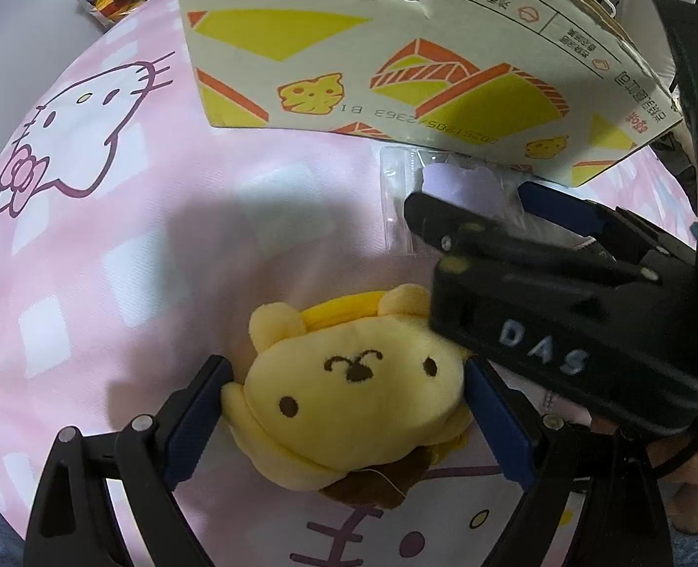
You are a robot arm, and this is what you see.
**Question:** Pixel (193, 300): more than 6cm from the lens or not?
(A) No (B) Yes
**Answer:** B

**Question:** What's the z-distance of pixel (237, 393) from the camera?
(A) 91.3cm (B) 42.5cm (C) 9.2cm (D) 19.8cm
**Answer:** C

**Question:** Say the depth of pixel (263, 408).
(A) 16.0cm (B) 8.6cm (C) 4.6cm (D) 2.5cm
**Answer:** B

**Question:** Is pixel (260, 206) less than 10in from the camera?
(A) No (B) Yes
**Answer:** B

